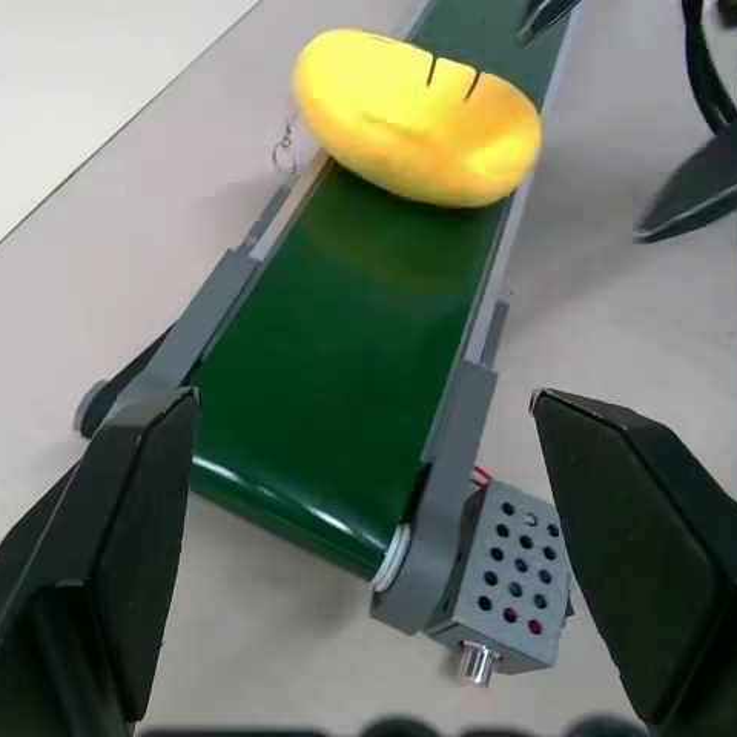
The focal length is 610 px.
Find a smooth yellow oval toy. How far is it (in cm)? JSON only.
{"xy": [438, 131], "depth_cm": 24.3}
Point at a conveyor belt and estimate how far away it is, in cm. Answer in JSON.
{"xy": [321, 383], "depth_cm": 20.9}
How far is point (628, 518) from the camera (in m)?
0.07
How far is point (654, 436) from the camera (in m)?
0.08
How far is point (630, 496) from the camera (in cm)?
7.5
